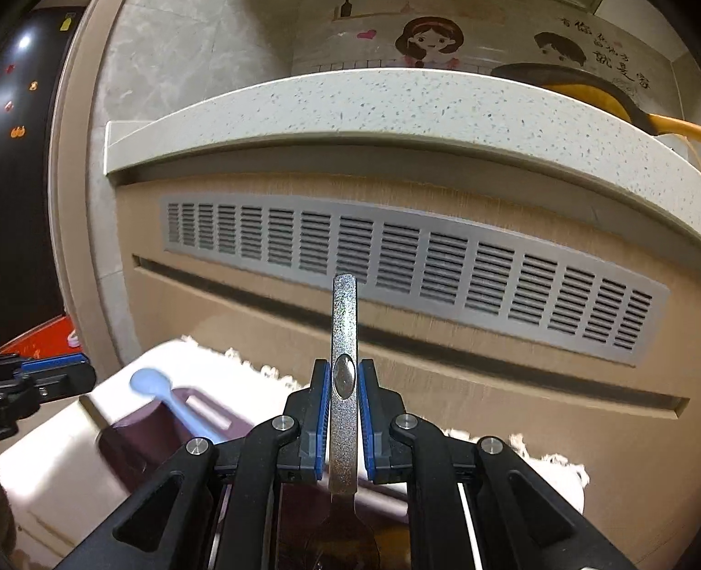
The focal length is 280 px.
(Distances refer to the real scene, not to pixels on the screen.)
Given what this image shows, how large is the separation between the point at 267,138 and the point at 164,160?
0.660 ft

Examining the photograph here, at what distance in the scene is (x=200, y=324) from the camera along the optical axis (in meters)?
0.36

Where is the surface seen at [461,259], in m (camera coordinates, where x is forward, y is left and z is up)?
(0.199, -0.083, 0.019)

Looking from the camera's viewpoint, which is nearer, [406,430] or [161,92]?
[406,430]

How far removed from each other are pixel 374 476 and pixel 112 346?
2.035 feet

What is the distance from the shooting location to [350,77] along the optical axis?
0.16 m

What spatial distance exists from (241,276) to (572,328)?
32.5 cm

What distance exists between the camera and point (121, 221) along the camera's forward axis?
0.39m

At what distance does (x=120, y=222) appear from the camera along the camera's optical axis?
1.289ft

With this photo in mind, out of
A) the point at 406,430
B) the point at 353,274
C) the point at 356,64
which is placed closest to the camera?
the point at 406,430

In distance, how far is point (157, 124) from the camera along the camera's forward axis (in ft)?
0.82

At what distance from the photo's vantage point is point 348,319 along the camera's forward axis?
116mm

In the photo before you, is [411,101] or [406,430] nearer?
[406,430]

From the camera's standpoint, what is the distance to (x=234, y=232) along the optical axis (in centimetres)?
27.7

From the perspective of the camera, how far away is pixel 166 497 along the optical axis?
0.04 meters

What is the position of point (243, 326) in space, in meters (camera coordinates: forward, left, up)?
(0.318, 0.127, -0.049)

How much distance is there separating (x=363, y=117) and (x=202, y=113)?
0.18m

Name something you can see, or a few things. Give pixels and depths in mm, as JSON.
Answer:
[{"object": "metal spoon", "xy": [343, 330], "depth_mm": 115}]
